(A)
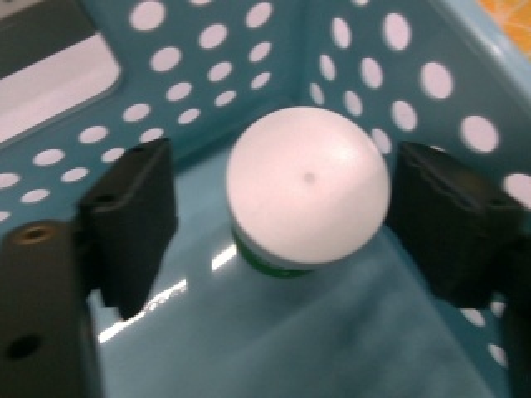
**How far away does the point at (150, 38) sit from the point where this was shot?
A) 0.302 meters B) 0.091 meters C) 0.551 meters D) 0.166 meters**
B)

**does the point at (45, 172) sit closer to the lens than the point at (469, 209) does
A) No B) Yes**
A)

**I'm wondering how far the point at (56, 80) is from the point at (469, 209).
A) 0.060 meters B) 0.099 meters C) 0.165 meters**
C)

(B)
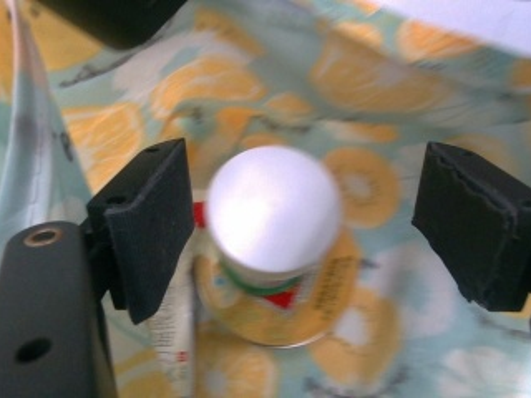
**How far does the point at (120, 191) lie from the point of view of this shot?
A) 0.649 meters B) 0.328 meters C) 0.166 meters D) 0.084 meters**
D)

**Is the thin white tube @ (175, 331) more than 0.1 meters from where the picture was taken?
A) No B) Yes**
B)

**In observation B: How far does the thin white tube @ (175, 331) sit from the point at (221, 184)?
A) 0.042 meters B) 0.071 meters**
B)

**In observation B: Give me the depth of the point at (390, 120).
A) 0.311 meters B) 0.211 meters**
B)

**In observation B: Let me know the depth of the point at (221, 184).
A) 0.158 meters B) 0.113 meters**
B)

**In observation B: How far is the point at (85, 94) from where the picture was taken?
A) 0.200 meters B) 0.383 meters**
A)

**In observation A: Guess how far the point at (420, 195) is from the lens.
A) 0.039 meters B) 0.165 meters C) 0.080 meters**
C)

